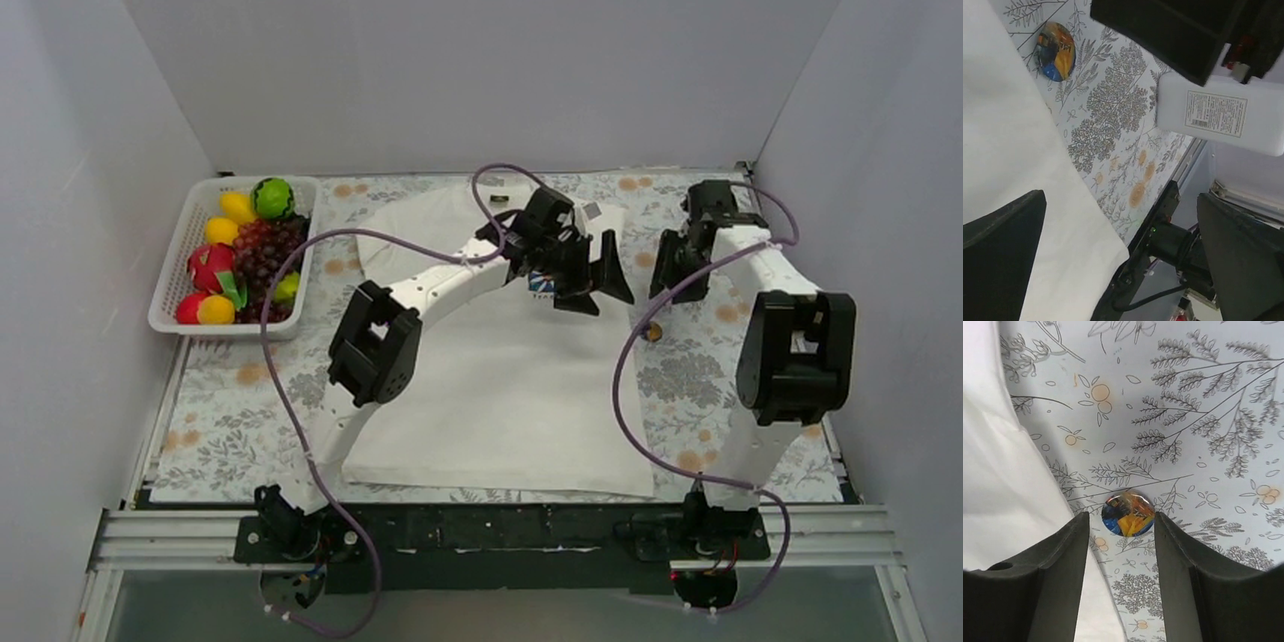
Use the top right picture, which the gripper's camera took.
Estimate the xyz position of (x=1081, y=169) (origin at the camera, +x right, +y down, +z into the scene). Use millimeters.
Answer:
(-43, 10, 300)

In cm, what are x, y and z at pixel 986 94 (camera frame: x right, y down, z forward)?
(-9.1, -4.4, 19.2)

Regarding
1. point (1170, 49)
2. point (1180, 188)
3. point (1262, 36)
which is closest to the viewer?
point (1262, 36)

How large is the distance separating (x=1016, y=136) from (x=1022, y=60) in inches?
2.19

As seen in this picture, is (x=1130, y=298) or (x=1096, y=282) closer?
(x=1096, y=282)

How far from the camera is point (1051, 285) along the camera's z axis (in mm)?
309

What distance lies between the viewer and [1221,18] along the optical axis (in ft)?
0.42

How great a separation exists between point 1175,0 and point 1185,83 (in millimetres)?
228

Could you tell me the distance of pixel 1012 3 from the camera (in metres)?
0.19

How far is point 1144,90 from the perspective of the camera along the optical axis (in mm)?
361

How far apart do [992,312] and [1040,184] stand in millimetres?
171

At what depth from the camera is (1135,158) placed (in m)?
0.39

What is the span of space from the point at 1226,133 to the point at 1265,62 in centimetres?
22.9

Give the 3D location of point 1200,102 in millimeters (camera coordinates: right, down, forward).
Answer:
(94, -71, 356)

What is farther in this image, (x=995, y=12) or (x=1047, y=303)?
(x=1047, y=303)

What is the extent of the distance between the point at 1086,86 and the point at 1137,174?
166mm

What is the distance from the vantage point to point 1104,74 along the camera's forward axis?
0.950ft

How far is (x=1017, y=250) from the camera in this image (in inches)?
4.25

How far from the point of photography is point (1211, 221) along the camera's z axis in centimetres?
12.2

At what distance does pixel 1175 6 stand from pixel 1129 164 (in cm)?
25.2

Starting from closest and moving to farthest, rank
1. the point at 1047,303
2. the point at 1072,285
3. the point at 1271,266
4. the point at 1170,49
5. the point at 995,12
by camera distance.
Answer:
1. the point at 1271,266
2. the point at 1170,49
3. the point at 995,12
4. the point at 1047,303
5. the point at 1072,285

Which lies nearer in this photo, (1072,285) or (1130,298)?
(1072,285)

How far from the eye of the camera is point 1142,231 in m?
0.47
